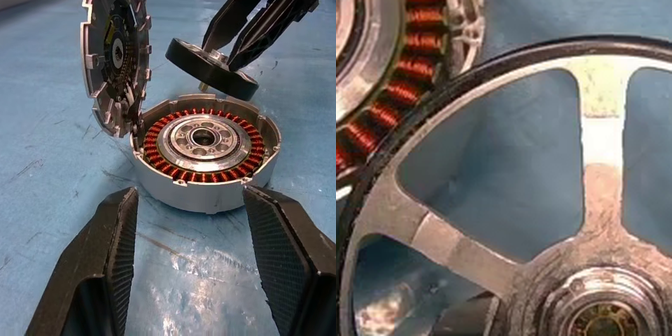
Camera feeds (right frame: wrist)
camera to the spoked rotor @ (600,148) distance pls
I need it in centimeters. I'd say 10 cm.
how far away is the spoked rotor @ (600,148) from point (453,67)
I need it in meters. I'd say 0.06 m.
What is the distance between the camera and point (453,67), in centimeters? I'd say 14 cm.
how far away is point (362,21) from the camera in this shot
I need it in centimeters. About 14 cm from the camera.
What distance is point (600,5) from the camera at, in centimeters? I'd say 18 cm.
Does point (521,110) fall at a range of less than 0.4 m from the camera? Yes.
